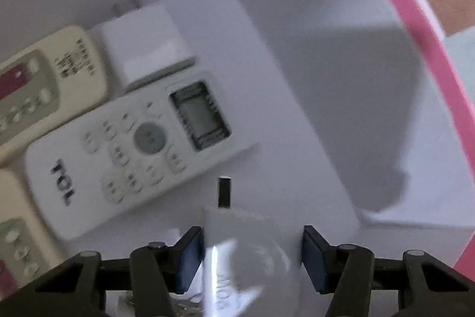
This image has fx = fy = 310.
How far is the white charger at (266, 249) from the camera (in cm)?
12.4
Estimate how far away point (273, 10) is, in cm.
16.8
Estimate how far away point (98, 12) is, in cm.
14.3
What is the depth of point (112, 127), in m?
0.140
